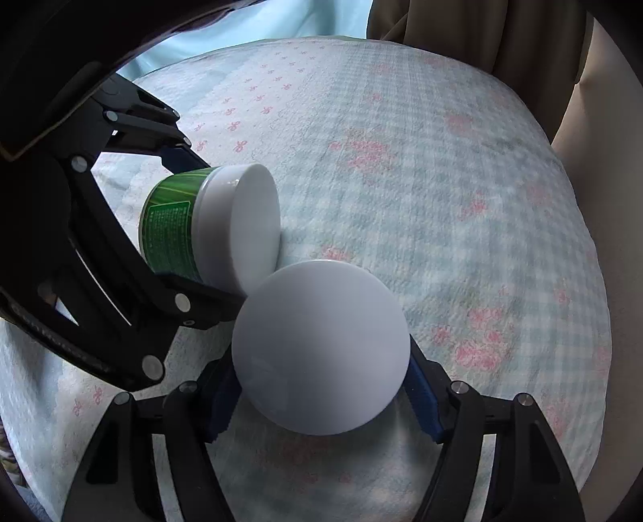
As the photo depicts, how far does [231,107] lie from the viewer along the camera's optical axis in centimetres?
21.6

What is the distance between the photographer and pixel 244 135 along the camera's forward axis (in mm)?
189

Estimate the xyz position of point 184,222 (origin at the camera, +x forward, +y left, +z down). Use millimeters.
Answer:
(87, 55, -21)

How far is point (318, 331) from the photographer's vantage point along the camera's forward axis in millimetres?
85

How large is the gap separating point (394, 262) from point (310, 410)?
9.0 cm

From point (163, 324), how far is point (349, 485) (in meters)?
0.113

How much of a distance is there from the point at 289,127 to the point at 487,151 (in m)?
0.182

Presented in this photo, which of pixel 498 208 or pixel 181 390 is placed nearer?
pixel 181 390

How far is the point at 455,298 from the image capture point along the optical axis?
0.395ft

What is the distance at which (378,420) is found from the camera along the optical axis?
0.336 feet

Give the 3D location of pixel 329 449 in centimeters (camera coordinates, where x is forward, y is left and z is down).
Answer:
(9.9, -0.4, 8.6)

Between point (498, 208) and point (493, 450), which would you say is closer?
point (493, 450)

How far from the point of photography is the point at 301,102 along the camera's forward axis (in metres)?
0.205

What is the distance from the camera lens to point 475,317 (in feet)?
0.378

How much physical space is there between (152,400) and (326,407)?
0.217 feet

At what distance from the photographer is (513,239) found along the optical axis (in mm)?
131

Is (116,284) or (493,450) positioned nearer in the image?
(116,284)

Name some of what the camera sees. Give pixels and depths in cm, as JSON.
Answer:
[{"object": "lid", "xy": [321, 349], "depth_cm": 8.3}]
